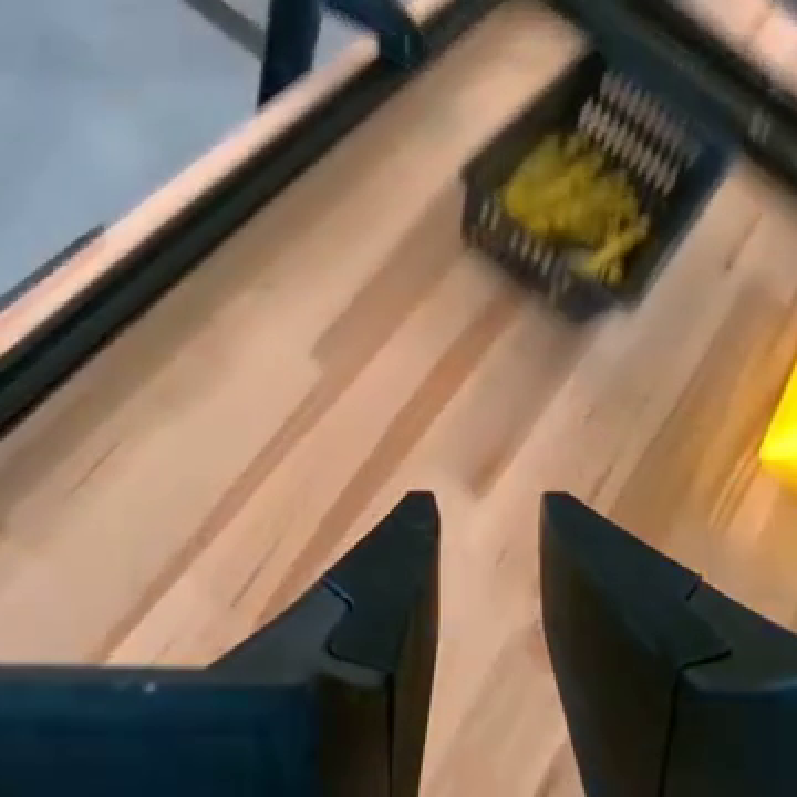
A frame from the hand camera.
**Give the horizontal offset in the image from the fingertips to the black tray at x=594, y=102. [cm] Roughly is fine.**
right: 9 centimetres

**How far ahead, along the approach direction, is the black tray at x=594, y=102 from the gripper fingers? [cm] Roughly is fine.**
about 39 centimetres

